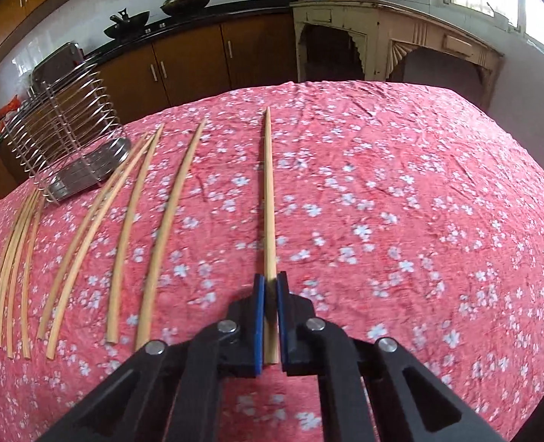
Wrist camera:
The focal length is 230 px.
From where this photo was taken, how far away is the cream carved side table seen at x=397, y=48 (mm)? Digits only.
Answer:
470
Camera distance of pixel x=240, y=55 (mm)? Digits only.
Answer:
1054
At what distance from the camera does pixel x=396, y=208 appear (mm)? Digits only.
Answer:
157
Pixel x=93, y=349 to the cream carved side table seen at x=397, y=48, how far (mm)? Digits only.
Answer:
850
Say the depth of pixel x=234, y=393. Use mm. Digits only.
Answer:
92
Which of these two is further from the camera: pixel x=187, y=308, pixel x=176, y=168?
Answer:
pixel x=176, y=168
